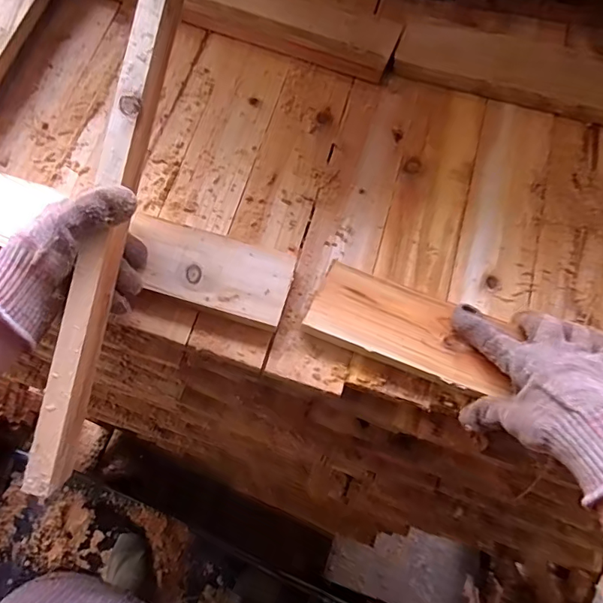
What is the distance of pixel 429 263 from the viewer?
1.651 feet

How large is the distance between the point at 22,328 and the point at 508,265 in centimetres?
44.3

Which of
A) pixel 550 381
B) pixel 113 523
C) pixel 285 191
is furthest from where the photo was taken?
pixel 113 523

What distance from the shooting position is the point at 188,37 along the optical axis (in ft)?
1.869

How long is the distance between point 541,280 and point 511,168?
0.128m

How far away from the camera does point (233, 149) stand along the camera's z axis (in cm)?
52.2

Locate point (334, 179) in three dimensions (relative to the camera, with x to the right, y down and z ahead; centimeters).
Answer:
(3.0, -12.5, 52.7)

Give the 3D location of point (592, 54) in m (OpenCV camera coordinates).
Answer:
(0.322, -0.277, 0.639)

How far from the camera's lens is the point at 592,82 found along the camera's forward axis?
0.615 meters

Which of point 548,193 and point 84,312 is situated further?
point 548,193

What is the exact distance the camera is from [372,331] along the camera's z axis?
1.459 feet

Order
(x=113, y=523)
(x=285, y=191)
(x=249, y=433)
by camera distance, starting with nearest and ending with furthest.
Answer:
1. (x=285, y=191)
2. (x=249, y=433)
3. (x=113, y=523)

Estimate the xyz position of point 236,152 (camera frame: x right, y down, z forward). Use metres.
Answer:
(-0.071, -0.156, 0.522)

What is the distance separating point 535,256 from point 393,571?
181.2cm

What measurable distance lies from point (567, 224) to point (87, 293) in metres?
0.465

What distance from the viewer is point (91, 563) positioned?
3.392 ft

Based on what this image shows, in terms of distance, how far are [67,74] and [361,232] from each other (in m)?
0.365

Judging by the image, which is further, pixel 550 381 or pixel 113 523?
pixel 113 523

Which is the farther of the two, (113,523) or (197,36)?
(113,523)

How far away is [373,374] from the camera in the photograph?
453 mm

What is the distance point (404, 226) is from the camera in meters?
0.517

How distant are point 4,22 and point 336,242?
1.359ft

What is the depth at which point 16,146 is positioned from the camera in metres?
0.480
